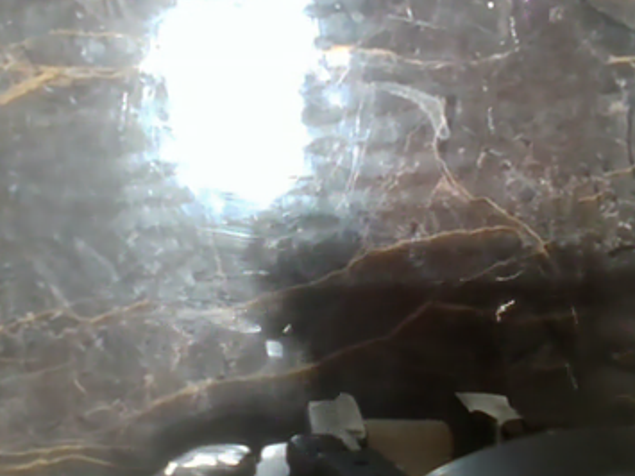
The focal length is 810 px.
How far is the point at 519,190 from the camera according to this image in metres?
0.233

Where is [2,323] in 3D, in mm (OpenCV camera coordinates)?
(-89, 24, 225)

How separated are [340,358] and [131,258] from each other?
6.6 cm

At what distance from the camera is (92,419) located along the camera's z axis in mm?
229

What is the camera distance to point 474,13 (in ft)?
0.754

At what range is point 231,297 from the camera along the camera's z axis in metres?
0.229

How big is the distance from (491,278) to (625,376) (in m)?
0.048

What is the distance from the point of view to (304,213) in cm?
23.0

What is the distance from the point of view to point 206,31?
225 mm

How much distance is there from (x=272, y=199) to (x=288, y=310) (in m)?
0.032

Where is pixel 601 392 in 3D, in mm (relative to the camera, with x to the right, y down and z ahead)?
(81, 44, 238)

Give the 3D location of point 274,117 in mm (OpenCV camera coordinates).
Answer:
(-12, -34, 228)

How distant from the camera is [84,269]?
8.91 inches

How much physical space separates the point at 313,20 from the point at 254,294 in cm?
7.9

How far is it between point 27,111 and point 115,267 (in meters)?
0.050

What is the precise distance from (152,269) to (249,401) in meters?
0.047

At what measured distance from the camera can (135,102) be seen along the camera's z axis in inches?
8.85

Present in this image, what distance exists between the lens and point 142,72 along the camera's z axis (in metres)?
0.225
